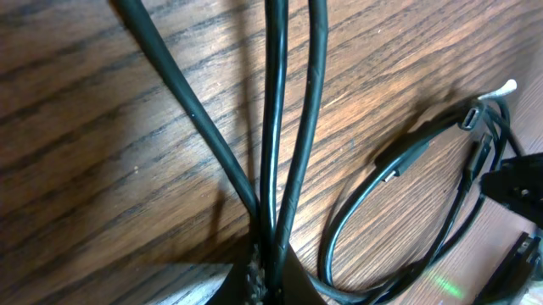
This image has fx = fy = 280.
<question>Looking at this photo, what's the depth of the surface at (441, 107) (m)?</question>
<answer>about 0.145 m</answer>
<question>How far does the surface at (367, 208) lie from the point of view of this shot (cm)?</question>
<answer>about 13.3 cm</answer>
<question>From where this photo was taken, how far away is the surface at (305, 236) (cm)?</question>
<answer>about 11.2 cm</answer>
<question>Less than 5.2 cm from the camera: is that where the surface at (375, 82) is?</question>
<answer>no</answer>
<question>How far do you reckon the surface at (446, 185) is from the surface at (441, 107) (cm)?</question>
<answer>about 6.5 cm</answer>
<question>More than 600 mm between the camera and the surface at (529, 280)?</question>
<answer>no</answer>
